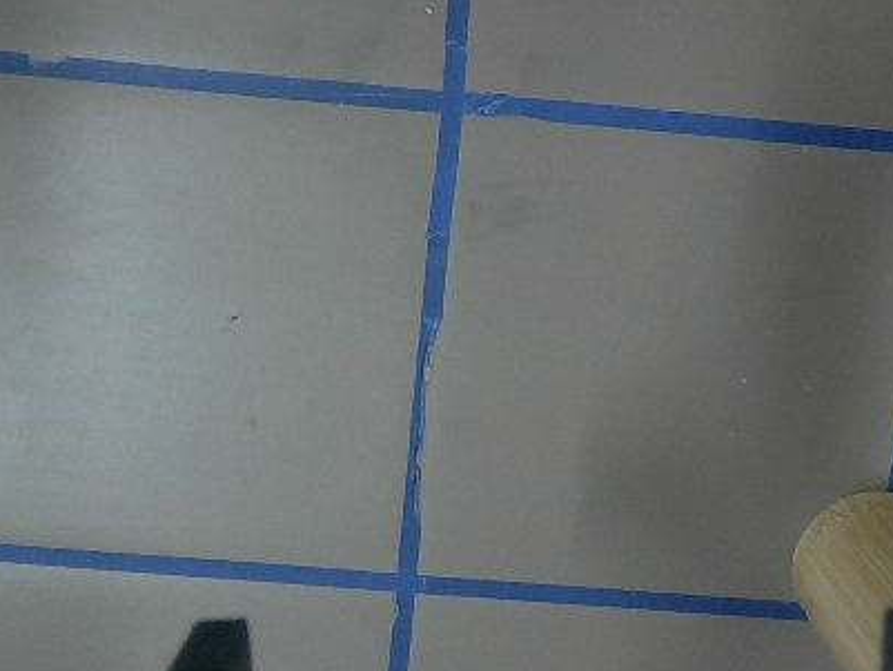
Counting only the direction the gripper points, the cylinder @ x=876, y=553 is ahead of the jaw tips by 0.295 metres.
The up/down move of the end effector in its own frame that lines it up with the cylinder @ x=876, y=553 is 0.106 metres down.
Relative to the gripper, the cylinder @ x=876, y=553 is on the right.
